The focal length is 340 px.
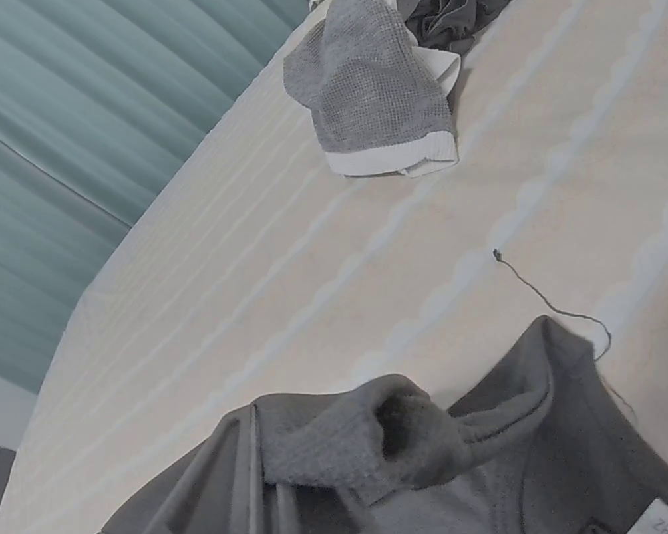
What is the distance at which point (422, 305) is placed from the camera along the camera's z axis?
0.21 m

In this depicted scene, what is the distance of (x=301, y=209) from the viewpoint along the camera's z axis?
0.36 m

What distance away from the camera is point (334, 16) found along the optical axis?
274 mm

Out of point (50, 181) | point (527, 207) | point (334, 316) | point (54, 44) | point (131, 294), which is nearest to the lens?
point (527, 207)

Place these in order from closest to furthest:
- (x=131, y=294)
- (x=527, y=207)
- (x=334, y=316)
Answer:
1. (x=527, y=207)
2. (x=334, y=316)
3. (x=131, y=294)

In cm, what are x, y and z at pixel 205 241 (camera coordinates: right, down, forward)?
(-20.0, -3.9, 51.4)

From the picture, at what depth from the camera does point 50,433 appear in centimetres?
58.5

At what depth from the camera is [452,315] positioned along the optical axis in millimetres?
196

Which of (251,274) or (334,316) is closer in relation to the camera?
(334,316)

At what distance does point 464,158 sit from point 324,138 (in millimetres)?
148

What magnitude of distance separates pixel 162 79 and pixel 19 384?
229.3cm

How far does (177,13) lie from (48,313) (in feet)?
5.82

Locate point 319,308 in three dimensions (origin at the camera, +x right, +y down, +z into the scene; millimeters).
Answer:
(-11, 33, 269)

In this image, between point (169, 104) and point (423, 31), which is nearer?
point (423, 31)

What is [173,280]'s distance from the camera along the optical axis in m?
0.53

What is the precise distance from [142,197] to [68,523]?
1413 millimetres

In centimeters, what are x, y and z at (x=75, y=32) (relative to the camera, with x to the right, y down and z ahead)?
(-101.9, -96.6, 95.0)

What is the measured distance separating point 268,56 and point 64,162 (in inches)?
41.91

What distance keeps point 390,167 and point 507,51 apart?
0.510 ft

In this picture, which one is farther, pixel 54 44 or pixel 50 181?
pixel 50 181

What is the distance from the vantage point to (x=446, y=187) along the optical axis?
247mm

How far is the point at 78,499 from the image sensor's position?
13.68 inches

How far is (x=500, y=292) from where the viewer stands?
18.4 centimetres
